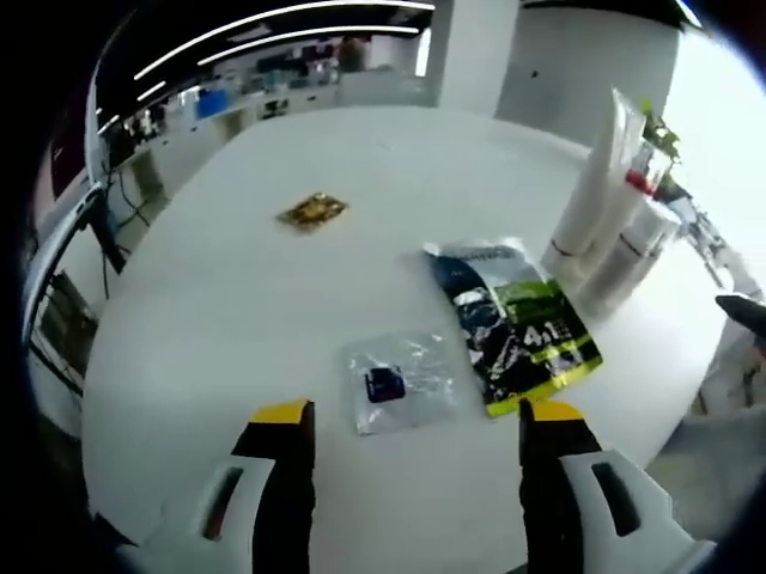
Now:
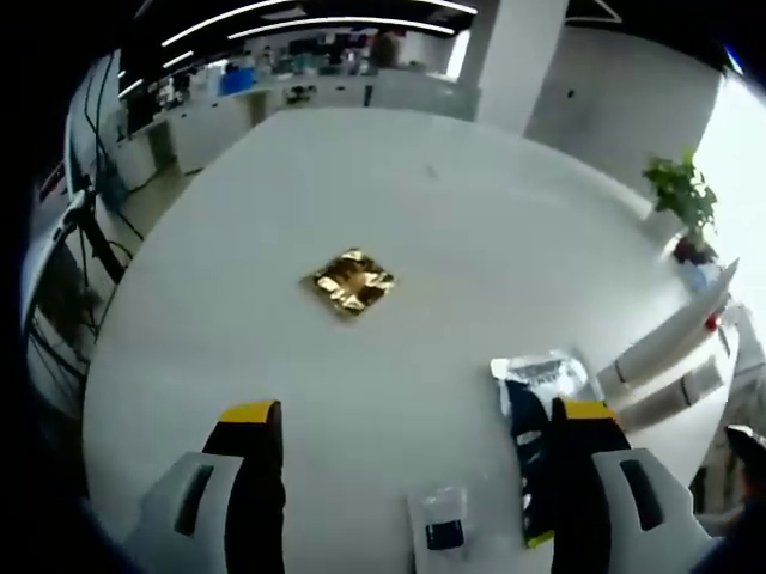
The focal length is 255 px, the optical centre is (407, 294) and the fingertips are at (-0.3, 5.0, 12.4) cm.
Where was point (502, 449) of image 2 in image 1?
[440, 307]
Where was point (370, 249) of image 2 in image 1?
[329, 192]
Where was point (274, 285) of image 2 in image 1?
[256, 222]
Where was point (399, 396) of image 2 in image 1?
[346, 270]
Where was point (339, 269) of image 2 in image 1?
[305, 206]
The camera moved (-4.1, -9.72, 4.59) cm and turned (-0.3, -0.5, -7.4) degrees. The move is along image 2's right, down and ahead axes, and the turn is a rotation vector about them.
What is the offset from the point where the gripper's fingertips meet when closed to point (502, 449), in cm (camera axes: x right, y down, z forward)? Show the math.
Match in image 1: (440, 307)
Lens distortion: too large to triangulate
Depth: about 14.6 cm
Right of the camera: about 6.6 cm
Down from the camera: about 10.9 cm
Offset = (right, down, depth) - fingertips = (6.6, 10.9, 14.6) - (-0.3, 5.0, 12.4) = (6.9, 5.9, 2.2) cm
Between the fingers? no
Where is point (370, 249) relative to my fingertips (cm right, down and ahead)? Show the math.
Match in image 1: (329, 192)
Lens distortion: too large to triangulate
Depth: about 24.7 cm
Right of the camera: about -3.7 cm
Down from the camera: about -4.5 cm
Offset = (right, down, depth) - fingertips = (-3.7, -4.5, 24.7) - (-0.3, 5.0, 12.4) = (-3.4, -9.5, 12.3) cm
Between the fingers? no
